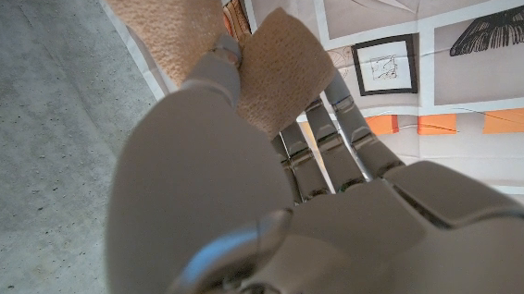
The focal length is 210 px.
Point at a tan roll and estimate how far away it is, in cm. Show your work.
Pixel: (278, 78)
Edges: (244, 43), (309, 103)
Size in the image = √((309 - 244)² + (103 - 43)²) = 88 px
Real size ≈ 5.0 cm
Depth = focal length · real size / size in the image = 210 · 5.0 / 88 = 11.9 cm
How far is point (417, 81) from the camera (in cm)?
37.6
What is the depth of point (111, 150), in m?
0.757
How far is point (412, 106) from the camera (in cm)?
39.8
